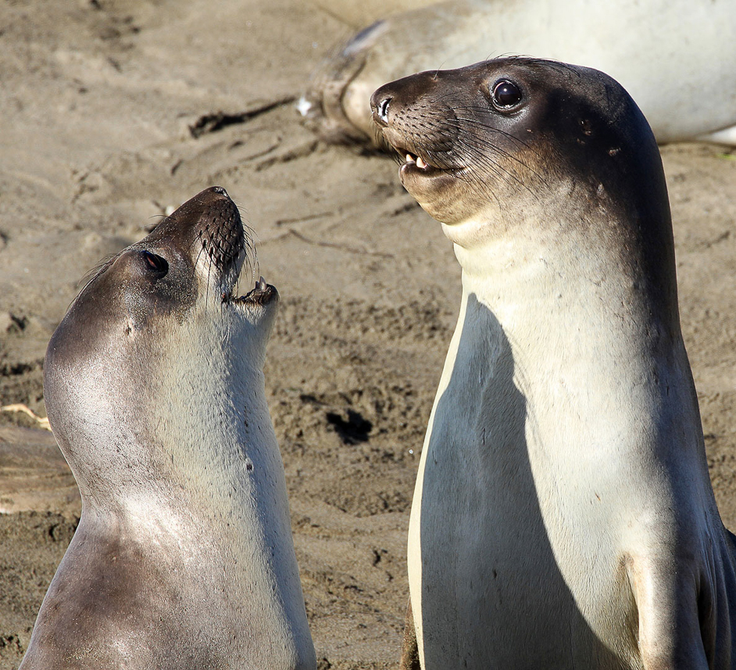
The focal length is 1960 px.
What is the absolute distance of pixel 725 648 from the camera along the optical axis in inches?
224

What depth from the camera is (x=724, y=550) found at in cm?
601

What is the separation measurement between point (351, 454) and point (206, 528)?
3904 millimetres

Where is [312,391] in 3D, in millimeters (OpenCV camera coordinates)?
(-284, 290, 10078)

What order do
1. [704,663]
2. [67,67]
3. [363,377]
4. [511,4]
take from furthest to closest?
1. [67,67]
2. [511,4]
3. [363,377]
4. [704,663]

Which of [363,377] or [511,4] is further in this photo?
[511,4]

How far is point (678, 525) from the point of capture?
5270 millimetres

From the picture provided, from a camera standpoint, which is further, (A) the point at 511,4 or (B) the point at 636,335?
(A) the point at 511,4

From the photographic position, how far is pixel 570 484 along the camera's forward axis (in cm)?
541

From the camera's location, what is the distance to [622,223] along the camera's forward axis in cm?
558

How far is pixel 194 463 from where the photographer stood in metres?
5.34

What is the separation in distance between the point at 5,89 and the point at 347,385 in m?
6.89

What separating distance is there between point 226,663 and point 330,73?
10104 millimetres

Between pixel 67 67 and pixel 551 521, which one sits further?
pixel 67 67

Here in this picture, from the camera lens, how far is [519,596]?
5.58 meters

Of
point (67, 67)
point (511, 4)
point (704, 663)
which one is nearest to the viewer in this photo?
point (704, 663)

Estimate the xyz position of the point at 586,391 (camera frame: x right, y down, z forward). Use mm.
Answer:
(608, 157, 5445)

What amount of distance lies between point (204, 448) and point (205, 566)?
0.33 m

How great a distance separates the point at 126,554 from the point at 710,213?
27.6ft

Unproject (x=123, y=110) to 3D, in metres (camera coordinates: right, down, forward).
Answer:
(-1.93, -1.77, 15.45)

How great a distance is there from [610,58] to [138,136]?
3715 mm

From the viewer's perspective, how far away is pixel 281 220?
1325cm

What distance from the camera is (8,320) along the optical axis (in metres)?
10.8
